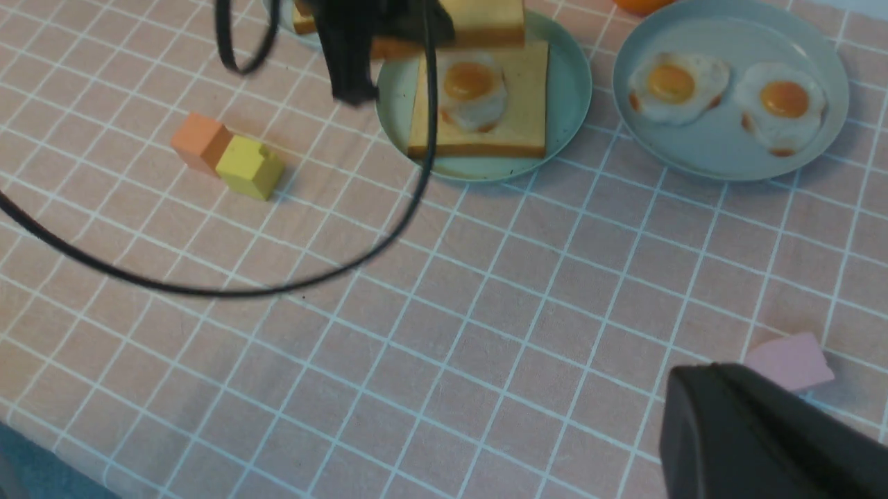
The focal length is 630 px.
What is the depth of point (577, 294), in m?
0.48
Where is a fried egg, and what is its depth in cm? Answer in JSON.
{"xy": [680, 80], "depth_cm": 53.5}
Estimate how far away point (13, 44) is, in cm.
65.0
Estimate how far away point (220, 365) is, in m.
0.48
